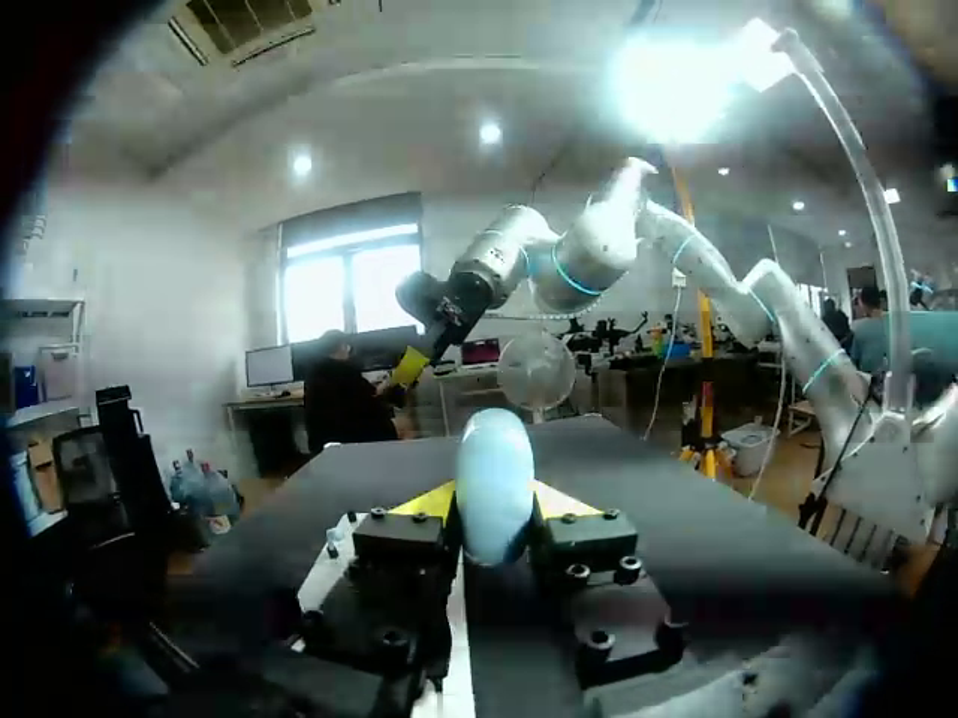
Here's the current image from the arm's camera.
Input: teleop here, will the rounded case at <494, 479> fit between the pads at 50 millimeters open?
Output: Yes
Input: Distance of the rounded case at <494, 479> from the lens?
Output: 3.7 inches.
